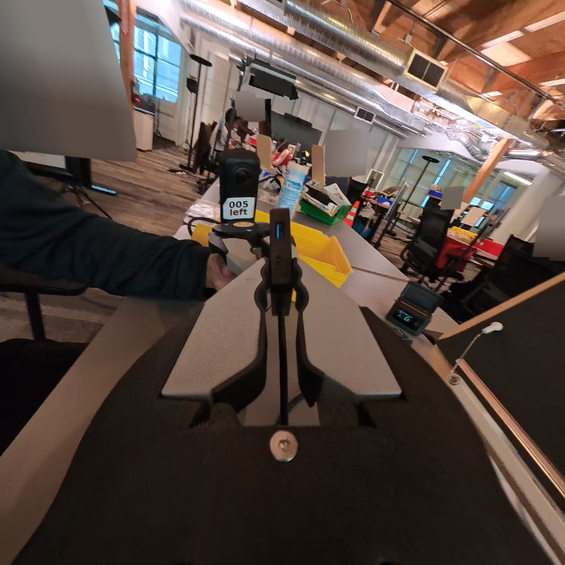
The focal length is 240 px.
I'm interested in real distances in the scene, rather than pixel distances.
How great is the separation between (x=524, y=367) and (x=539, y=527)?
0.13 m

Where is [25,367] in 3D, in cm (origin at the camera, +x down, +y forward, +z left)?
(12.6, 35.0, 37.9)

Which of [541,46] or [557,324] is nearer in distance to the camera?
[557,324]

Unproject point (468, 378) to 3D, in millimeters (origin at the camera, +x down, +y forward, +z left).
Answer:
(107, 264, -207)

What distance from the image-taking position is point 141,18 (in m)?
4.77

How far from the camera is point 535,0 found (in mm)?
2720

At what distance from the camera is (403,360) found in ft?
0.24

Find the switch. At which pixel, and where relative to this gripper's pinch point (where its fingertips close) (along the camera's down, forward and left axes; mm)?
(278, 257), offset (0, -16, 2)

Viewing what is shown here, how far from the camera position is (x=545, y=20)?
2592 mm

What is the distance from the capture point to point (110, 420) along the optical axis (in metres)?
0.06

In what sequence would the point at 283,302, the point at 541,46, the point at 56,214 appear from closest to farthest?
the point at 283,302 < the point at 56,214 < the point at 541,46

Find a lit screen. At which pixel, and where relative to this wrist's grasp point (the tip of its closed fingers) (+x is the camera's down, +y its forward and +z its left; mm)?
(405, 316), offset (87, 355, -263)

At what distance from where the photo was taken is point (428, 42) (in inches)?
161.99

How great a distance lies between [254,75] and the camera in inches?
54.35

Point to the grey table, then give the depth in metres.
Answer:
[137,330], 0.299 metres

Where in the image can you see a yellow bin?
[318,253]

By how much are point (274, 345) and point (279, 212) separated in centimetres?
24.7

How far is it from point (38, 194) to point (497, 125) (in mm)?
6607

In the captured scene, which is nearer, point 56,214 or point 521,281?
point 56,214

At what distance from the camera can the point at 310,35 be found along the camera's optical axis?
357.8cm

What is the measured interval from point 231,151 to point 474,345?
0.36 m
